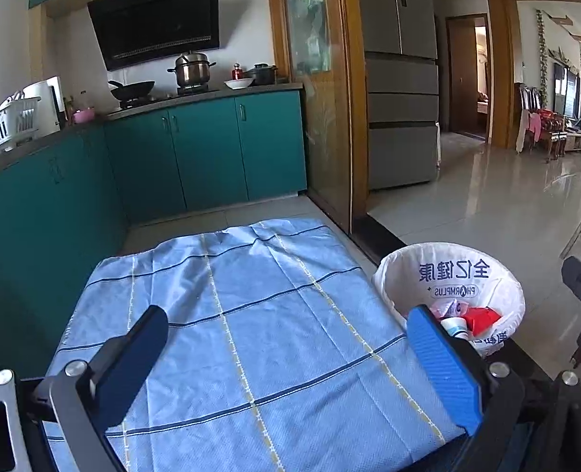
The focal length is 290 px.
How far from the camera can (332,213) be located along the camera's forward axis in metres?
1.714

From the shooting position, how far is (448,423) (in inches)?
9.01

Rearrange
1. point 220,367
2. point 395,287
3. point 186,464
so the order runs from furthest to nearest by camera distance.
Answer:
point 395,287, point 220,367, point 186,464

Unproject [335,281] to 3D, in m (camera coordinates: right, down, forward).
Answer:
(0.072, 0.073, 0.464)

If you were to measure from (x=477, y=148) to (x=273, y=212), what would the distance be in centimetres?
309.2

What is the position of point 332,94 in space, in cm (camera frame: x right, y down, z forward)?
(22.1, -72.7, 138.2)

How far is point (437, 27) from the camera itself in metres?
3.496

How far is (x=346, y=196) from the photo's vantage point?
1.498 m

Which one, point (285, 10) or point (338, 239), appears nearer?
point (338, 239)

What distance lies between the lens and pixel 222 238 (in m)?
0.611

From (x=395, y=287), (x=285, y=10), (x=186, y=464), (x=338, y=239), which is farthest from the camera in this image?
(x=285, y=10)

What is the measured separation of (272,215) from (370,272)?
786mm

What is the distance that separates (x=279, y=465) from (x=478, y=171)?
9.809ft

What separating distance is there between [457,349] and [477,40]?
563.4 cm

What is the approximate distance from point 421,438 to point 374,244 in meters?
1.268

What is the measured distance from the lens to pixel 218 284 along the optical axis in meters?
0.478

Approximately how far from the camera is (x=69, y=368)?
62 millimetres

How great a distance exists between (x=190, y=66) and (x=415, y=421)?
2.041 meters

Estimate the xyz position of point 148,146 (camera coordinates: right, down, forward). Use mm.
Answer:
(-866, -539, 1587)

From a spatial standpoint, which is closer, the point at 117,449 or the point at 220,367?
the point at 117,449

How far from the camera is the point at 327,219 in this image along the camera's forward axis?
172.3 centimetres

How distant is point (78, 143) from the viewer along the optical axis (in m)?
1.079

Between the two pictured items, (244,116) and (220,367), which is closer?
(220,367)
